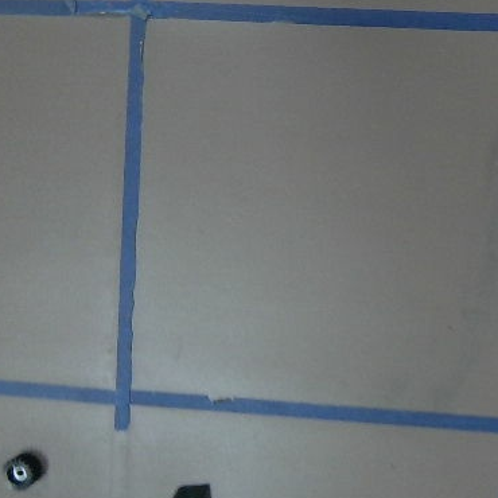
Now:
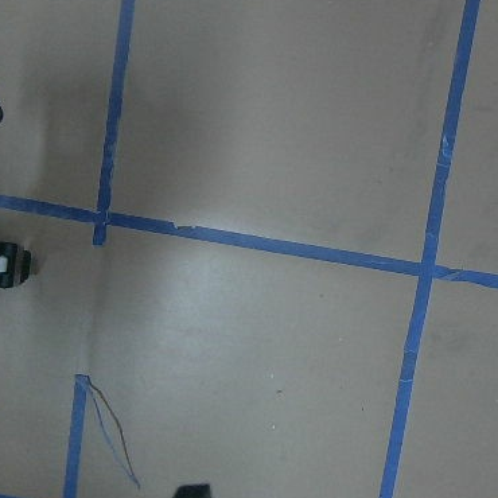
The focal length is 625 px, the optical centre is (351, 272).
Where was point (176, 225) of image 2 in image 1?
[212, 399]
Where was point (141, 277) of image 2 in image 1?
[175, 462]
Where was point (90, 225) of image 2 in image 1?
[110, 407]
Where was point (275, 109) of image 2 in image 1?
[317, 255]
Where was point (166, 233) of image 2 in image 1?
[200, 409]
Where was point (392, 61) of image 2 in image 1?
[453, 186]
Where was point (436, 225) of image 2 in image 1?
out of view
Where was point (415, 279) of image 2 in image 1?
out of view
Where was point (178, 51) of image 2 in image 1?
[195, 198]
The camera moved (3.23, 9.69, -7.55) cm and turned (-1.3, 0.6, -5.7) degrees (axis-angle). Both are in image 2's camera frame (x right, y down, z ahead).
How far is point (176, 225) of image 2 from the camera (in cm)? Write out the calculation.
Same point in image 1: (212, 399)
Lens distortion: small
Corrected for the turn = (212, 399) rotated by (1.3, -0.6, 5.7) degrees = (194, 370)
Disparity in y = 370 - 225 = 145 px
Pixels from centre = 370 - 272 = 98 px
Depth = (focal length * move down - pixels from centre * move ahead) / disparity = (625 * 9.69 - 98 * (-7.55)) / 145 = (6056.25 - (-739.9)) / 145 = 6796.15 / 145 = 46.9 cm
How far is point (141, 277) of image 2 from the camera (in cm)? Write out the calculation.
Same point in image 1: (175, 462)
Lens distortion: small
Corrected for the turn = (175, 462) rotated by (1.3, -0.6, 5.7) degrees = (152, 429)
Disparity in y = 429 - 277 = 152 px
Pixels from centre = 429 - 272 = 157 px
Depth = (focal length * move down - pixels from centre * move ahead) / disparity = (625 * 9.69 - 157 * (-7.55)) / 152 = (6056.25 - (-1185.35)) / 152 = 7241.6 / 152 = 47.6 cm
